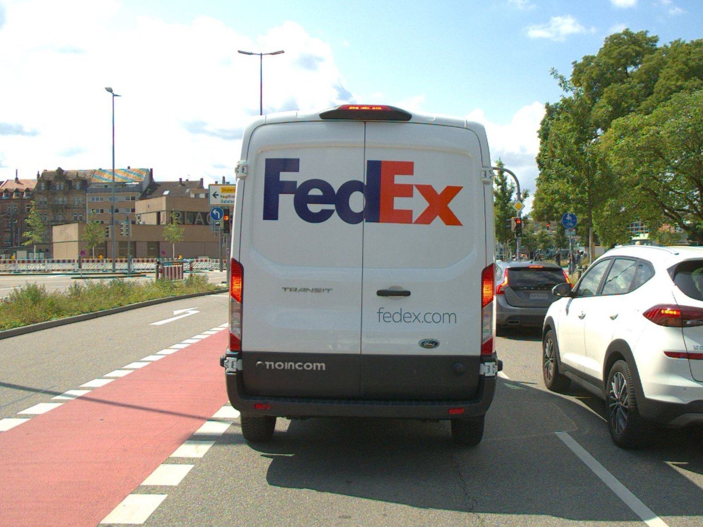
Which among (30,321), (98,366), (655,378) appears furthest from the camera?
(30,321)

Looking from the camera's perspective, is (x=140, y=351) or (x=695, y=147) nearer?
(x=140, y=351)

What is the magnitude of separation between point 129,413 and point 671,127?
92.2 feet

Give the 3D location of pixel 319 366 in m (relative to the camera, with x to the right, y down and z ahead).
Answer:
(-0.22, 0.68, 5.12)

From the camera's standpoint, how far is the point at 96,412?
722 cm

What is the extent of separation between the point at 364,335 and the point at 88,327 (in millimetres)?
11257

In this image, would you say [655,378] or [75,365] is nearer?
[655,378]

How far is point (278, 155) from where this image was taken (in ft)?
17.4

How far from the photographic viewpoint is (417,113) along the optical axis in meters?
5.16

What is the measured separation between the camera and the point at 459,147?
17.1ft

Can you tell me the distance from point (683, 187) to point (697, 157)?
14.4 ft

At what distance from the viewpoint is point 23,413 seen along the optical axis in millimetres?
7133

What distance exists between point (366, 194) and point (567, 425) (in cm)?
318

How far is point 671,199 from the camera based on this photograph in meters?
30.0

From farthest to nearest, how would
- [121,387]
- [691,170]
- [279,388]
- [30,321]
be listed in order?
1. [691,170]
2. [30,321]
3. [121,387]
4. [279,388]

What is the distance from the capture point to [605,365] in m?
6.75

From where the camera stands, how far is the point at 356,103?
5.18m

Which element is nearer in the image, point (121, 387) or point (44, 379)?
point (121, 387)

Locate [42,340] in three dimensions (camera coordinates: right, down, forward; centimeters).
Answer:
(-532, 127, 1296)

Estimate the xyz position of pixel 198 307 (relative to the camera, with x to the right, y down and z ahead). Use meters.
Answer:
(-4.25, 1.16, 20.72)

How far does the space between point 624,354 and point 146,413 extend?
4.48 meters

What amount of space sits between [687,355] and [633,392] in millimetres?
624

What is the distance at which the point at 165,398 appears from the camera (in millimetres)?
8074
